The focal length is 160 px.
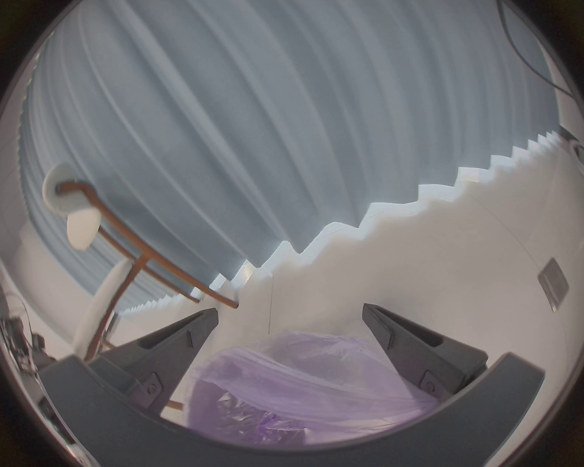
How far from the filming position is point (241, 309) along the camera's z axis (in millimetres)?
574

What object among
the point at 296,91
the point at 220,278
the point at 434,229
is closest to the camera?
the point at 296,91

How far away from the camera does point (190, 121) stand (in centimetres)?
35.7

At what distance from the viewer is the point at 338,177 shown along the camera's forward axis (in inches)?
16.17

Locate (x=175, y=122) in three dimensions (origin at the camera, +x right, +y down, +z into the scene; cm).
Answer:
(-34.2, -32.5, 33.4)

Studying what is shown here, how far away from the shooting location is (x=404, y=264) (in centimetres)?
37.4

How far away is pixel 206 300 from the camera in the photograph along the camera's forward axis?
0.73m

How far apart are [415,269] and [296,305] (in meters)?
0.36

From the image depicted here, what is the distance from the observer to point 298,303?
475mm

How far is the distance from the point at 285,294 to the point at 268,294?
0.265ft

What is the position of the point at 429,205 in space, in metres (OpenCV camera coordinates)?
(0.481, -0.100, 0.434)

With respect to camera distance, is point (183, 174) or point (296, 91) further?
point (183, 174)

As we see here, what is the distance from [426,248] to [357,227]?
0.23 meters

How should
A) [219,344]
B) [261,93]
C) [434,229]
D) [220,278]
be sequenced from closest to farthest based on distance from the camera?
[261,93], [434,229], [219,344], [220,278]

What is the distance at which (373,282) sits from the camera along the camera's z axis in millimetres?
393

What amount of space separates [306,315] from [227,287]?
462 millimetres

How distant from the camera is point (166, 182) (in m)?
0.46

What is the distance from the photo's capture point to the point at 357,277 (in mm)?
432

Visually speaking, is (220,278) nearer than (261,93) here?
No

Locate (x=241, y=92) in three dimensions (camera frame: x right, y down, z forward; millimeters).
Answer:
(-129, -361, 309)

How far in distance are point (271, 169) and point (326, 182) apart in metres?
0.17

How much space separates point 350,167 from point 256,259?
1.545 ft
